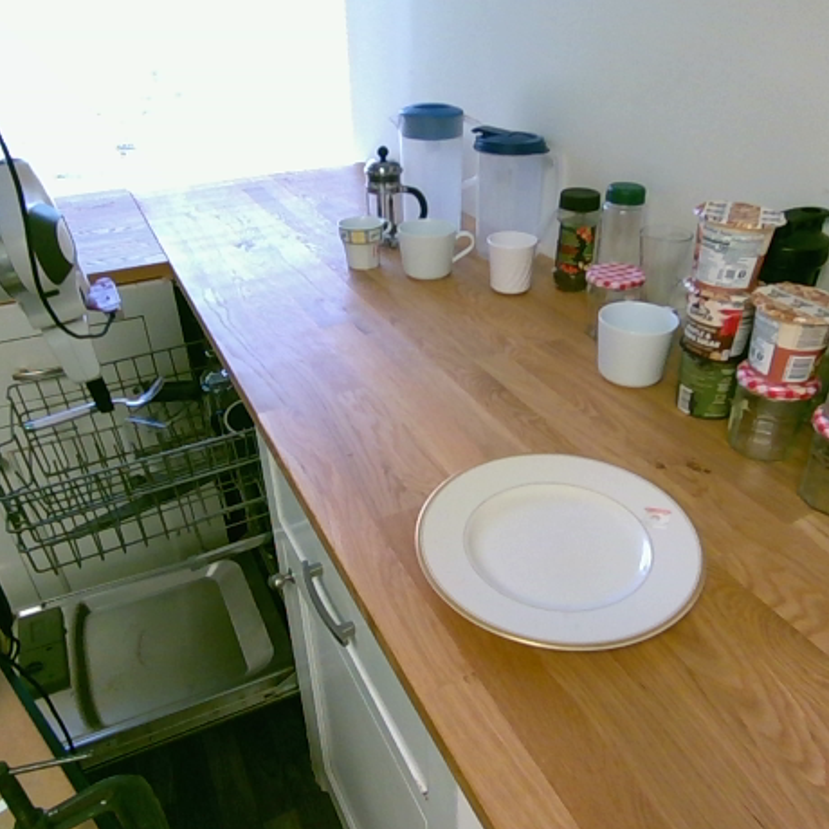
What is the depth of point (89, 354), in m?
0.867
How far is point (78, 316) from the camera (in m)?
0.857
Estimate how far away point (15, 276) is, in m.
0.753
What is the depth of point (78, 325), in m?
0.852
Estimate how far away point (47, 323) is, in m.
0.837
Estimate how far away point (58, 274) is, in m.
0.785
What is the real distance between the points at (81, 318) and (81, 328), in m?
0.014
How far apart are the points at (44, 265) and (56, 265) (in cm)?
1.7
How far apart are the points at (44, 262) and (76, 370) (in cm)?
15.7
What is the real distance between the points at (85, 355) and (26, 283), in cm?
12.3
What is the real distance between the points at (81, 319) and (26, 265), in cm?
11.5
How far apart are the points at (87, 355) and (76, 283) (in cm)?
9.0
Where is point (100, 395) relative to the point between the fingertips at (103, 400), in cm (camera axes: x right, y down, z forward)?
0.4, -0.7, -1.9
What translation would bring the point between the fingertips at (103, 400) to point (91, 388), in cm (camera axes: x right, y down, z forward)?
-0.1, -1.7, -3.4
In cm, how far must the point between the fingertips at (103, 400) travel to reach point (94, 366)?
14.8
